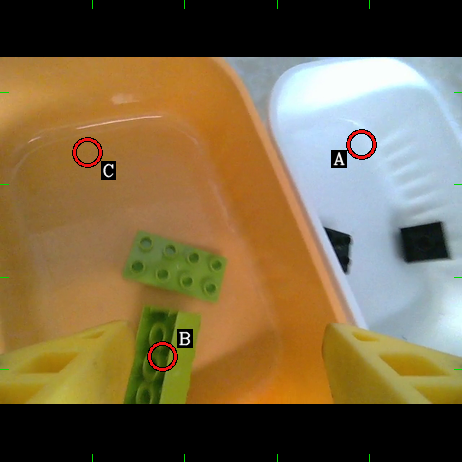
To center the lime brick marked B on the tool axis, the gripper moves 38 millimeters to the left and 63 millimeters down.
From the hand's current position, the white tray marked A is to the right.
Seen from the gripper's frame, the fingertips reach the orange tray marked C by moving 97 millimeters to the left, 37 millimeters up and 129 millimeters forward.
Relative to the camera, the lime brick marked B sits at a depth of 163 millimeters.
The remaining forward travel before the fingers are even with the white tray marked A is 214 millimeters.
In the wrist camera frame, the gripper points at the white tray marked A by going up.
